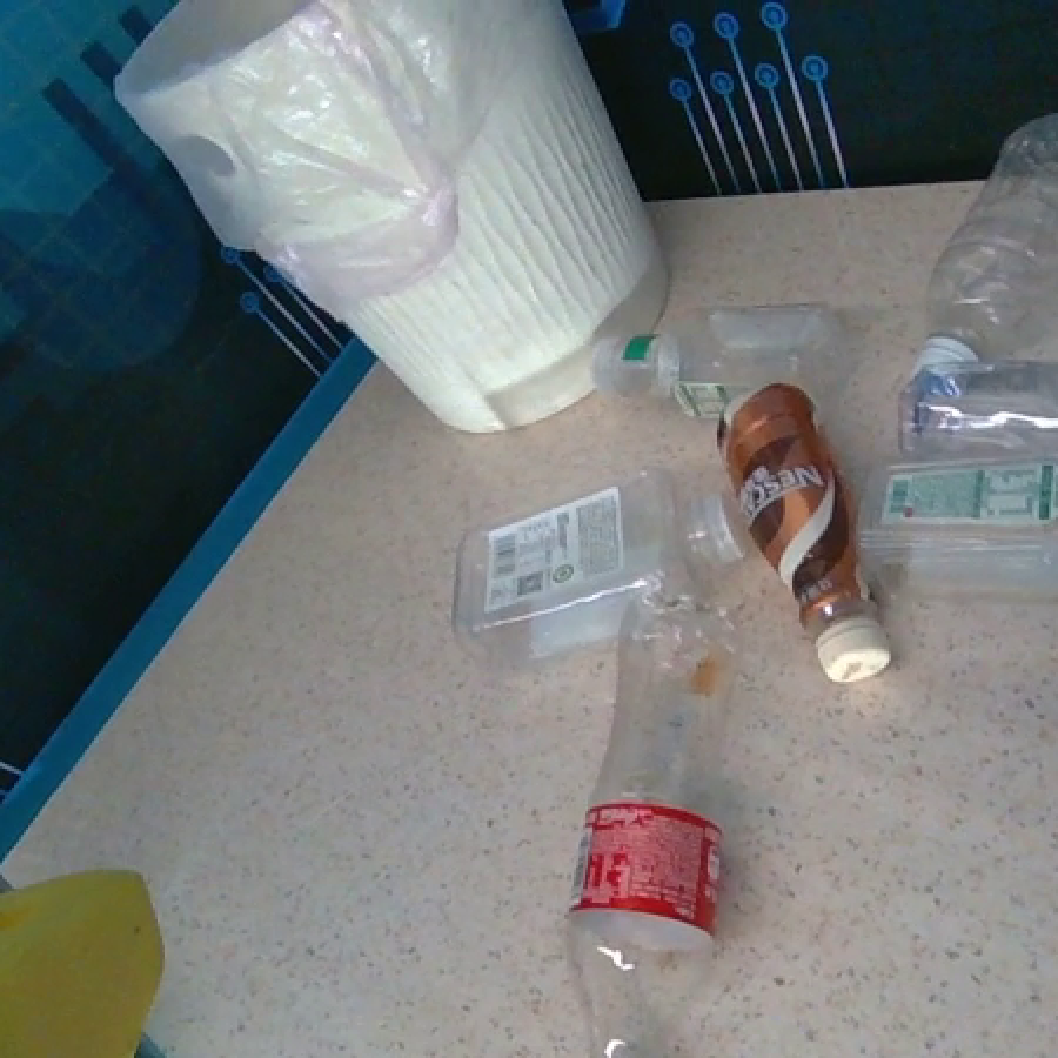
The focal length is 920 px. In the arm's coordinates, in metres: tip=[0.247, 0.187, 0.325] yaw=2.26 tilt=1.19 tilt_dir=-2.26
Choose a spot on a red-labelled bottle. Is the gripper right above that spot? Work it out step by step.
Red-labelled bottle: pixel (645, 868)
Where the gripper would land: below the image
Error right in the image: about -0.101 m
Error up in the image: about 0.113 m
Image right, in the arm's axes = (cos(yaw), sin(yaw)) = (cos(2.26), sin(2.26)) = (-0.636, 0.772)
Image up, in the arm's axes = (-sin(yaw), cos(yaw)) = (-0.772, -0.636)
Move = error right * image right + error up * image up = -0.101 * (-0.636, 0.772) + 0.113 * (-0.772, -0.636) = (-0.023, -0.150) m
New position = tip + move = (0.247, 0.187) + (-0.023, -0.150) = (0.224, 0.037) m
Distance to move = sqrt((-0.023)^2 + (-0.150)^2) = 0.152 m
Lined up (within 0.02 m)? 0.152 >= 0.02, so no
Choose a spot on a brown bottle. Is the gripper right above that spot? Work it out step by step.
Brown bottle: pixel (793, 504)
Where the gripper would land: below the image
Error right in the image: about -0.015 m
Error up in the image: about 0.283 m
Image right, in the arm's axes = (cos(yaw), sin(yaw)) = (cos(2.26), sin(2.26)) = (-0.636, 0.772)
Image up, in the arm's axes = (-sin(yaw), cos(yaw)) = (-0.772, -0.636)
Move = error right * image right + error up * image up = -0.015 * (-0.636, 0.772) + 0.283 * (-0.772, -0.636) = (-0.209, -0.192) m
New position = tip + move = (0.247, 0.187) + (-0.209, -0.192) = (0.038, -0.005) m
Distance to move = sqrt((-0.209)^2 + (-0.192)^2) = 0.284 m
Lined up (within 0.02 m)? 0.284 >= 0.02, so no
